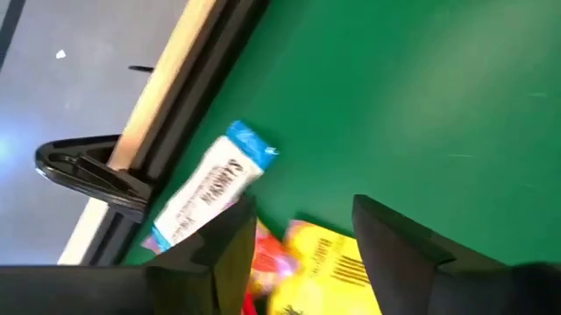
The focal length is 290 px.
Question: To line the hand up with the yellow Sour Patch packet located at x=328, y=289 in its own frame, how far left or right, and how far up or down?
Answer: Move the gripper 1.7 cm right and 7.2 cm down.

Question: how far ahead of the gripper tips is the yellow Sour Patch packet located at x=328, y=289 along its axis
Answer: Estimated 3.3 cm.

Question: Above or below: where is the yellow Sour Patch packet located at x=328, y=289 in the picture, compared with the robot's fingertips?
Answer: In the picture, the yellow Sour Patch packet located at x=328, y=289 is below the robot's fingertips.

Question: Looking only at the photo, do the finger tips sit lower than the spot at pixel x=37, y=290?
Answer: No.

